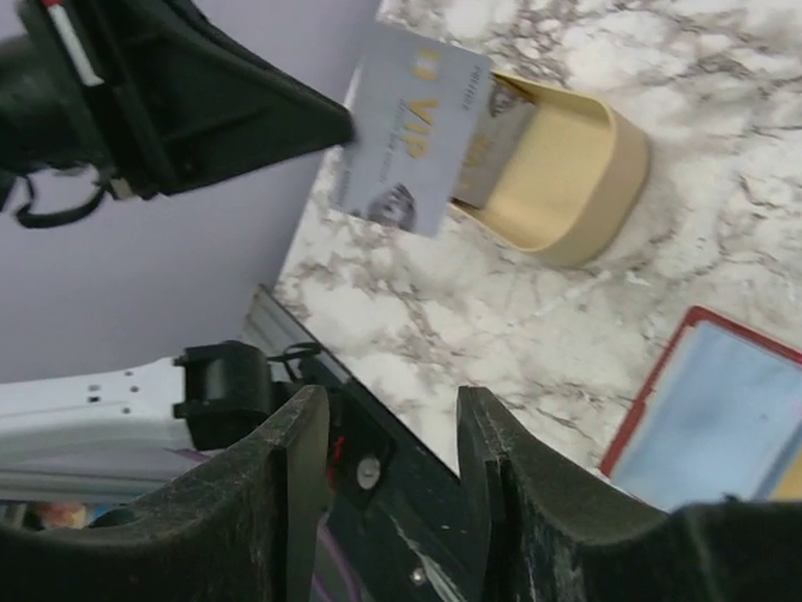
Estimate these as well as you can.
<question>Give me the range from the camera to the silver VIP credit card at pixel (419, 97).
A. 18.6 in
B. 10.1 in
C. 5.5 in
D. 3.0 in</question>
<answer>B</answer>
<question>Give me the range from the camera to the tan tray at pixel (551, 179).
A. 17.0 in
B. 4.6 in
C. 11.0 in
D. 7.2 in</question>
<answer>A</answer>
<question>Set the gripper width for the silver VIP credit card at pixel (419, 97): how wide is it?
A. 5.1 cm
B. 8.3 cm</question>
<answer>A</answer>
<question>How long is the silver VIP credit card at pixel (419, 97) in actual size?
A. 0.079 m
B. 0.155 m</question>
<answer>A</answer>
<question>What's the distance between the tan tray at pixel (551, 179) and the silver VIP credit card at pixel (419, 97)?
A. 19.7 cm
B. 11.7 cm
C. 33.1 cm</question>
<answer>A</answer>
